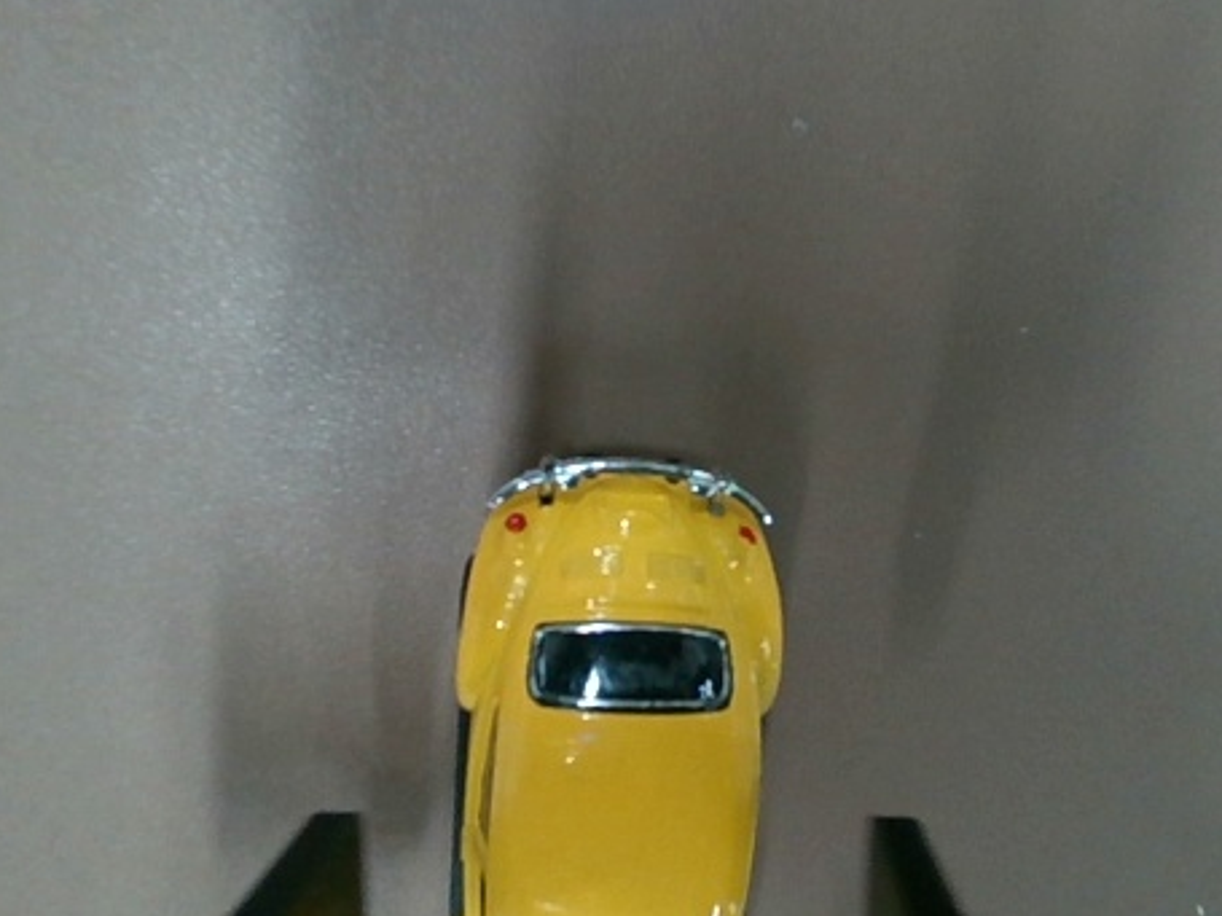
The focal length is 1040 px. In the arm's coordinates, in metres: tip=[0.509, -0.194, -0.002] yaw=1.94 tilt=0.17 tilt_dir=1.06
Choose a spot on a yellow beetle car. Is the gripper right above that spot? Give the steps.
Yellow beetle car: pixel (613, 801)
Where the gripper would land: (617, 853)
Error right in the picture ≈ -0.001 m
Error up in the picture ≈ 0.029 m
Picture right, in the arm's axes = (cos(yaw), sin(yaw)) = (cos(1.94), sin(1.94)) = (-0.361, 0.933)
Picture up, in the arm's axes = (-sin(yaw), cos(yaw)) = (-0.933, -0.361)
Move = error right × picture right + error up × picture up = -0.001 × (-0.361, 0.933) + 0.029 × (-0.933, -0.361) = (-0.027, -0.011) m
Target = tip + move = (0.509, -0.194) + (-0.027, -0.011) = (0.482, -0.205) m
Distance to move = √((-0.027)² + (-0.011)²) = 0.029 m
Lined up (within 0.02 m)? 0.029 ≥ 0.02, so no
